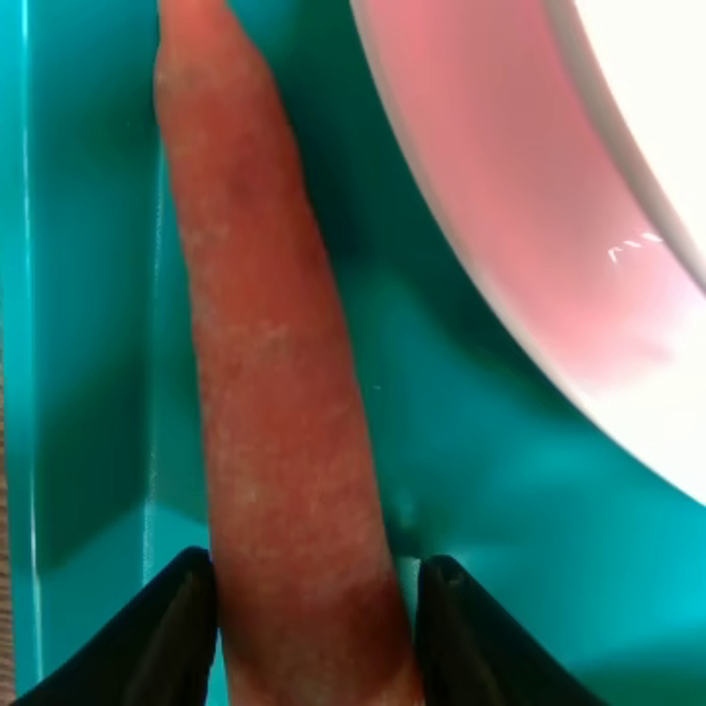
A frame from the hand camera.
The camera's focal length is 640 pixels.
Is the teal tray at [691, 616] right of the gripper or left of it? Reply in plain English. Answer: Relative to the end effector, the teal tray at [691, 616] falls on the right.
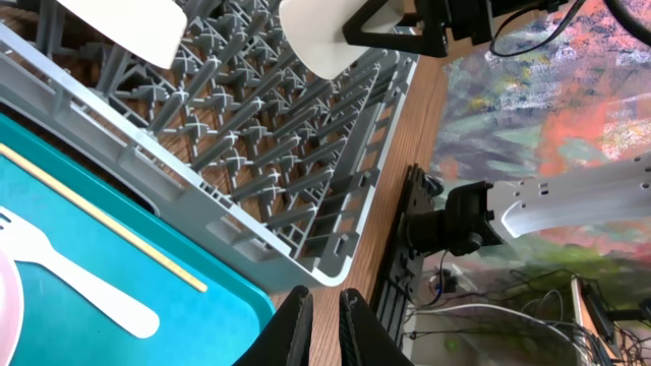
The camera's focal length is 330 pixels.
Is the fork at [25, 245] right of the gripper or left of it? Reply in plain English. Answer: Relative to the end effector, the fork at [25, 245] falls on the left.
